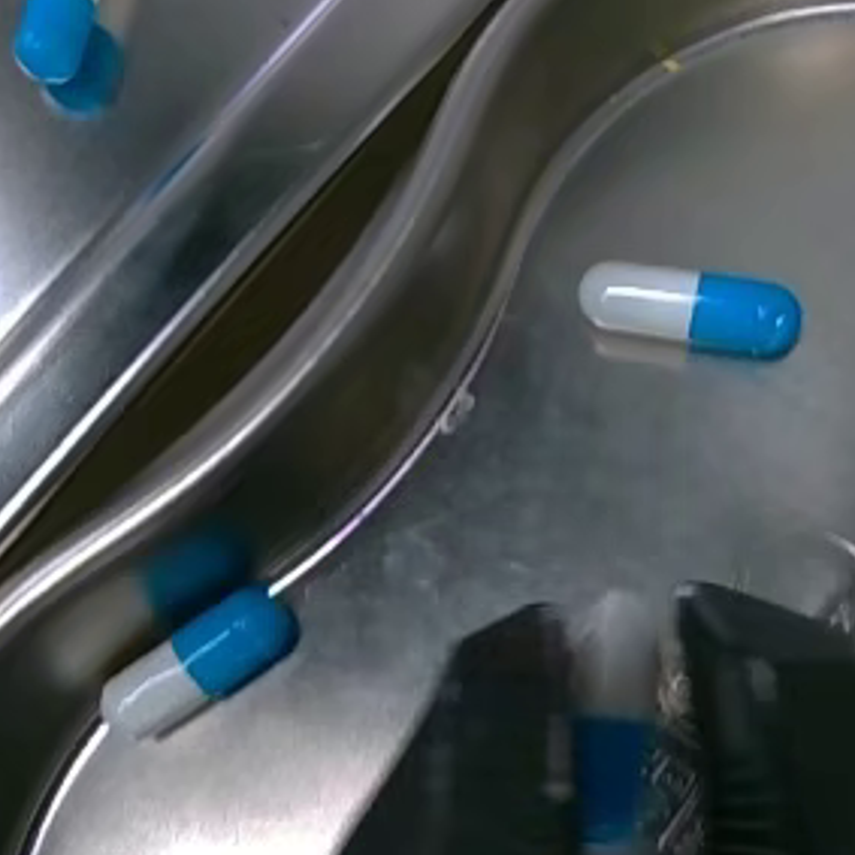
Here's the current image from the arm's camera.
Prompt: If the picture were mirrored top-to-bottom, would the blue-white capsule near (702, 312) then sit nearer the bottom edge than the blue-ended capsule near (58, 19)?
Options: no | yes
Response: no

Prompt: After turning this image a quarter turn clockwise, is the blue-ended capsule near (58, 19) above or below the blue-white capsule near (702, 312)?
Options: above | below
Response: above

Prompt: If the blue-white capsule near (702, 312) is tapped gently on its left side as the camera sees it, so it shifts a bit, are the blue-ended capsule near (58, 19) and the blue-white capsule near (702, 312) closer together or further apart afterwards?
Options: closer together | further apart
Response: further apart

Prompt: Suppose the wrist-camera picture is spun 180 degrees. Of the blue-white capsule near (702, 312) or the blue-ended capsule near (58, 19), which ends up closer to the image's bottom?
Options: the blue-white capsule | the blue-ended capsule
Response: the blue-ended capsule

